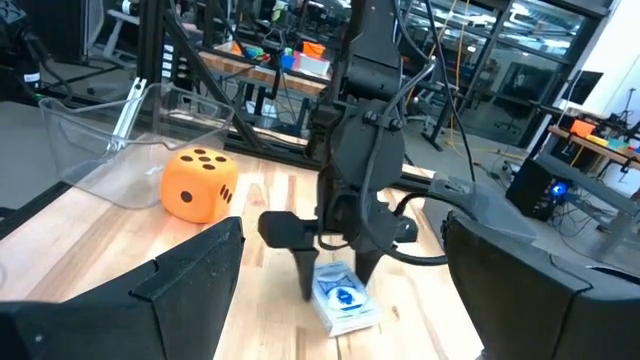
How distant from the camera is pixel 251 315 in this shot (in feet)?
1.13

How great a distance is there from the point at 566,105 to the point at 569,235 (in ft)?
4.80

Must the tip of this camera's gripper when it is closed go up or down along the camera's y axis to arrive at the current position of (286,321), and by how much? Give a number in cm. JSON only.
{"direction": "down", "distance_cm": 13.5}

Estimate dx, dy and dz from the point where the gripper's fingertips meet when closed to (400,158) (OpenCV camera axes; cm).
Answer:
(6.2, -3.5, 17.6)

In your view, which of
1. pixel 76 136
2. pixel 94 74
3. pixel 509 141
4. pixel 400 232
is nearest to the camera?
pixel 400 232

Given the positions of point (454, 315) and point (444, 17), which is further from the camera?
point (444, 17)

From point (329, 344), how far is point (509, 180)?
424.8 cm

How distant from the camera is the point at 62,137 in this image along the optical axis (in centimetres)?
41.4

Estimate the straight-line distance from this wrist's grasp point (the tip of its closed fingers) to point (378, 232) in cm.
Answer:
21.0

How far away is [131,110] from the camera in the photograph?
58.9 centimetres

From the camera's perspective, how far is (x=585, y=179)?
2994 millimetres

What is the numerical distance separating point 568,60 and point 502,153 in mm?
1701

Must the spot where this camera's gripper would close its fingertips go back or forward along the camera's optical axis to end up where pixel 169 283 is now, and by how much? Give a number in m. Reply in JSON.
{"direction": "back", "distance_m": 0.045}

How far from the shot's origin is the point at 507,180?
3898 mm

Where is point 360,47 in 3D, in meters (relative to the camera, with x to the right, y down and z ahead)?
(0.045, -0.137, 0.345)

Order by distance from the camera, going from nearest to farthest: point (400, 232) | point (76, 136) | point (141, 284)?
point (141, 284)
point (400, 232)
point (76, 136)

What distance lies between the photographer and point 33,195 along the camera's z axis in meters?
0.41

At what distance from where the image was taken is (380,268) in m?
0.47

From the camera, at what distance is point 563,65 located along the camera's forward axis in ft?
15.71

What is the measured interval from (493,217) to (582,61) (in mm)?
5589

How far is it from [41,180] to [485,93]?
5.56 meters

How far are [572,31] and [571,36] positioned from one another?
6.5 cm

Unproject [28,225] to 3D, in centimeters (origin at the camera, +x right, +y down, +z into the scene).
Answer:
(-32.8, 5.4, 36.6)

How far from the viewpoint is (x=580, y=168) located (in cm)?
329.8

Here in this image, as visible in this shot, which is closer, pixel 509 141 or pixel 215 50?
pixel 215 50

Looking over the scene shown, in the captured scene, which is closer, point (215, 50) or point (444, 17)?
point (215, 50)

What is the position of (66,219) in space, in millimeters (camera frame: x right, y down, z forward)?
(-303, 51, 390)
